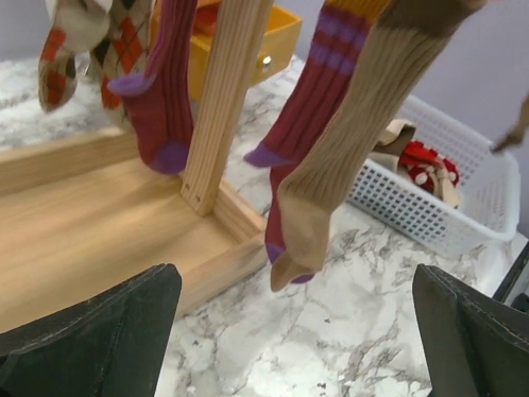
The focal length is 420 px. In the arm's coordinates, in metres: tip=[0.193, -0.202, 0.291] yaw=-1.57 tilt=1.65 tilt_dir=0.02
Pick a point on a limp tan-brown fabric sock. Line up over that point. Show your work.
Limp tan-brown fabric sock: pixel (427, 11)
Spot straight below the gripper: below the picture
Gap right in the picture ~ 0.034 m
Gap up in the picture ~ 0.100 m
Picture right, in the arm's axes = (cos(yaw), sin(yaw)) = (cos(-1.57), sin(-1.57)) = (0.001, -1.000)
Picture up, in the arm's axes = (-sin(yaw), cos(yaw)) = (1.000, 0.001)
Move = gap right * picture right + gap up * picture up = 0.034 * (0.001, -1.000) + 0.100 * (1.000, 0.001) = (0.100, -0.034) m
New position = tip + move = (0.193, -0.202) + (0.100, -0.034) = (0.293, -0.236) m
Distance to move = sqrt(0.100**2 + (-0.034)**2) = 0.106 m
Lined up to begin with (within 0.02 m)? 0.106 >= 0.02, so no
